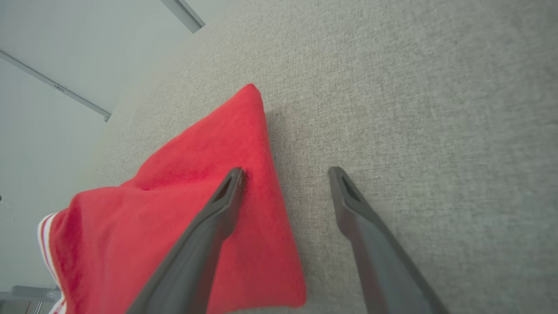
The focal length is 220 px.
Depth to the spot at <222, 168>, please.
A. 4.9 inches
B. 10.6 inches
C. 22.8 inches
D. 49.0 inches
A.
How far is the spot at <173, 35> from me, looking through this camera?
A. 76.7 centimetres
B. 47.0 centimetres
A.
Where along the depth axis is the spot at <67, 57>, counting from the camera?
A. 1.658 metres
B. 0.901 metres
B.
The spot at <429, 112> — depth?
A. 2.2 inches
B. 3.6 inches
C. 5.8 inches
B.
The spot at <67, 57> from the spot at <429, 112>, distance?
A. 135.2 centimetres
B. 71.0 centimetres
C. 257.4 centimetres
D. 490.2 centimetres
A.
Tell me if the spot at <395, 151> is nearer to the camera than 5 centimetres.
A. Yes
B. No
B.
